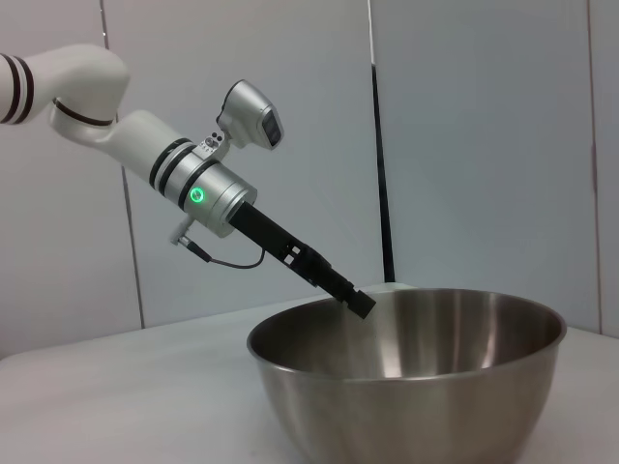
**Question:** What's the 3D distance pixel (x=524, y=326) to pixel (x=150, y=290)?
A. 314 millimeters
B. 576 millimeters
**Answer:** B.

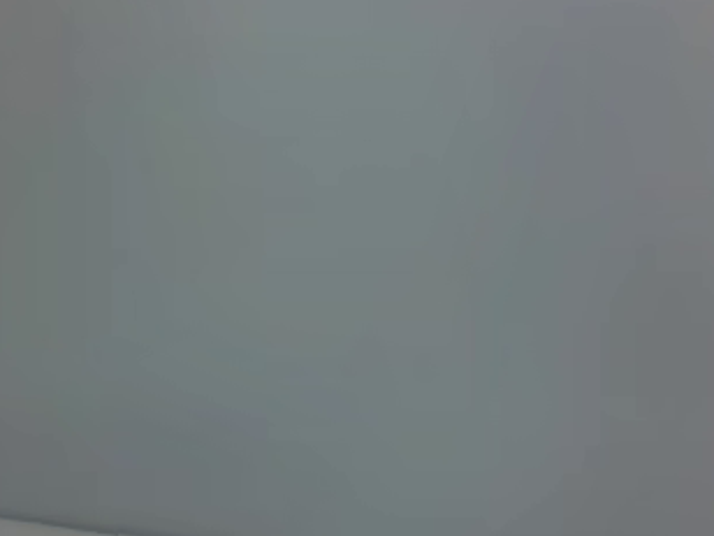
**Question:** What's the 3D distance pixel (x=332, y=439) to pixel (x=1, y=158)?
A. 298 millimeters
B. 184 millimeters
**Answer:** B.

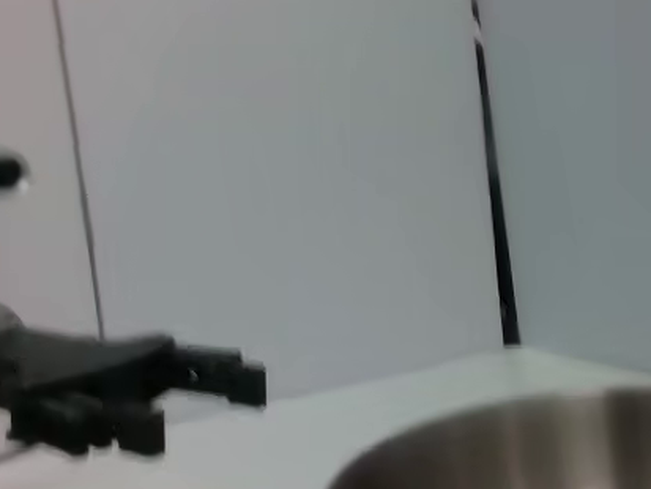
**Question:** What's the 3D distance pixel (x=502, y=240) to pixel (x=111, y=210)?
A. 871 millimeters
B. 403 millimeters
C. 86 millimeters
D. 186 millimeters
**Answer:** B.

